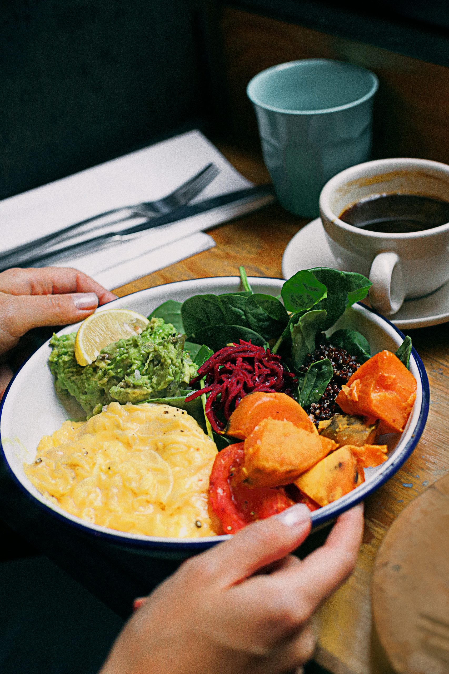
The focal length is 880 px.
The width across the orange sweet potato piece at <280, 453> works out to 44 mm.
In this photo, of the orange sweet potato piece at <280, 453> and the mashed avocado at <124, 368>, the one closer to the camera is the orange sweet potato piece.
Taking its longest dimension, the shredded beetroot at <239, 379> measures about 57 mm.
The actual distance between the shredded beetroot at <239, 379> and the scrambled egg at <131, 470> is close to 83 mm.
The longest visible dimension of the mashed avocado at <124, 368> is 78 mm.
